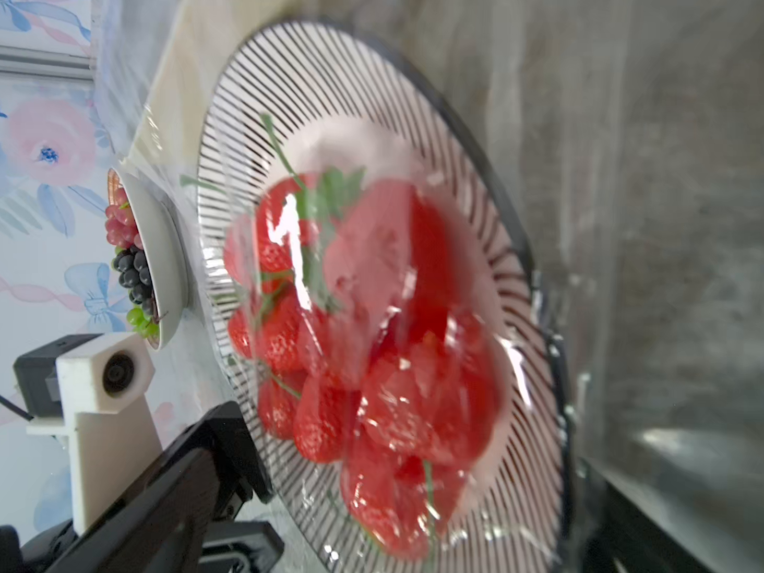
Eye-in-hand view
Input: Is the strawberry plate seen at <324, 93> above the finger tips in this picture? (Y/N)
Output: Y
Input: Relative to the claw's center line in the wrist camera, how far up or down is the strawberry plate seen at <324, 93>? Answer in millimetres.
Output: up: 84
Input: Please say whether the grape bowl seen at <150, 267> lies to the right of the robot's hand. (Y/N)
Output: N
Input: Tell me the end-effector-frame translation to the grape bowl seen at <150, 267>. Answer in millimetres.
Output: left: 228, then down: 60, then forward: 234
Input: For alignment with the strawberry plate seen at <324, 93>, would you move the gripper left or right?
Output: left
